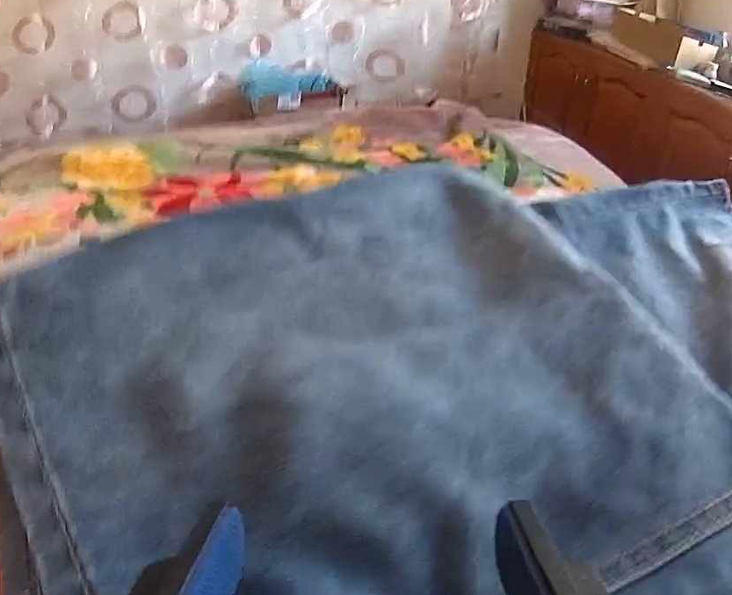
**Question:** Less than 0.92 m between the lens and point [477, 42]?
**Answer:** no

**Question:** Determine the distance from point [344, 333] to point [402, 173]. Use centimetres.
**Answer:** around 10.3 cm

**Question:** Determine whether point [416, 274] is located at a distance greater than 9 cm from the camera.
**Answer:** yes

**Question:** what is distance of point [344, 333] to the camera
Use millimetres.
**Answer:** around 185 mm

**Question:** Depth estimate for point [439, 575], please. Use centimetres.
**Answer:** around 11.9 cm

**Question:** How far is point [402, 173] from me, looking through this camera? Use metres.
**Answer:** around 0.255 m

